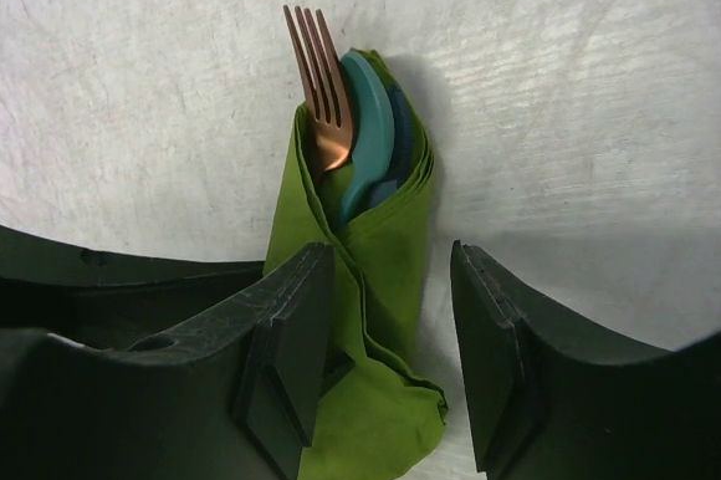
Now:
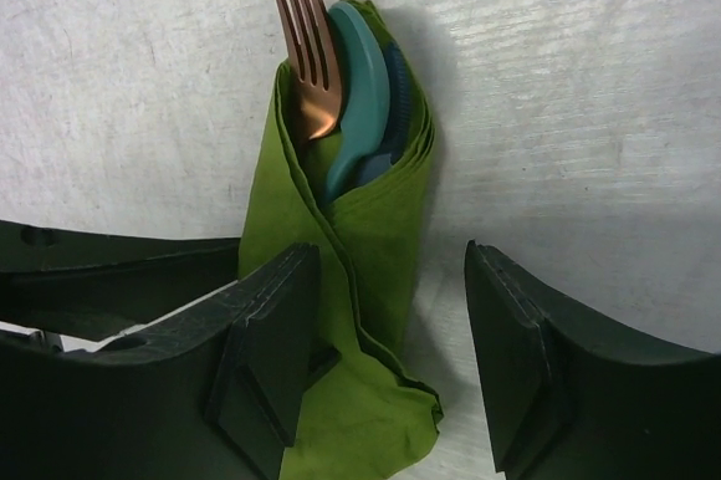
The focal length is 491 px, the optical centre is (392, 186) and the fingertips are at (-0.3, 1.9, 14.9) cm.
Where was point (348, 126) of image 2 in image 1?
[359, 157]
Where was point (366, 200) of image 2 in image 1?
[375, 221]
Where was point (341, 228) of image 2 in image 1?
[354, 247]
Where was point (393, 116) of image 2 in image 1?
[397, 147]
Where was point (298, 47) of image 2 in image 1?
[314, 92]
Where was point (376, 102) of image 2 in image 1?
[382, 136]
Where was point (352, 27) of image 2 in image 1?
[361, 73]
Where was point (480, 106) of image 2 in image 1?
[472, 136]
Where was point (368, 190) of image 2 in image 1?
[377, 212]
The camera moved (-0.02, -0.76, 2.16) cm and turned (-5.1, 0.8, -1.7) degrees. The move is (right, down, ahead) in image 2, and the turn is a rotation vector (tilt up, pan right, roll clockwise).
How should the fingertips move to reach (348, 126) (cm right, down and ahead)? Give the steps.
Match in image 1: (359, 157)
Lens distortion: small
With the camera's turn undone = (359, 157) rotated by (5.1, -0.8, 1.7) degrees = (353, 112)
Disparity in y = 112 − 126 = -14 px
Pixels from centre = 112 − 186 = -74 px
Depth = (focal length × move down − pixels from centre × move ahead) / disparity = (491 × (-0.76) − (-74) × 2.16) / (-14) = (-373.16 − (-159.84)) / (-14) = -213.32 / (-14) = 15.2 cm
Right of the camera = (x − centre x) × depth / focal length = (348 − 392) × 15.2 / 491 = -1.4 cm
Down from the camera = (y − centre y) × depth / focal length = (126 − 186) × 15.2 / 491 = -1.9 cm
From the fingertips = (right, down, depth) − fingertips = (-1.4, -1.9, 15.2) − (-0.3, 1.9, 14.9) = (-1.1, -3.8, 0.3) cm
Between the fingers? no
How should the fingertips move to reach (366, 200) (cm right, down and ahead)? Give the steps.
Match in image 1: (375, 221)
Lens distortion: small
With the camera's turn undone = (375, 221) rotated by (5.1, -0.8, 1.7) degrees = (368, 177)
Disparity in y = 177 − 200 = -23 px
Pixels from centre = 177 − 186 = -9 px
Depth = (focal length × move down − pixels from centre × move ahead) / disparity = (491 × (-0.76) − (-9) × 2.16) / (-23) = (-373.16 − (-19.44)) / (-23) = -353.72 / (-23) = 15.4 cm
Right of the camera = (x − centre x) × depth / focal length = (366 − 392) × 15.4 / 491 = -0.8 cm
Down from the camera = (y − centre y) × depth / focal length = (200 − 186) × 15.4 / 491 = 0.4 cm
From the fingertips = (right, down, depth) − fingertips = (-0.8, 0.4, 15.4) − (-0.3, 1.9, 14.9) = (-0.5, -1.5, 0.5) cm
Between the fingers? maybe
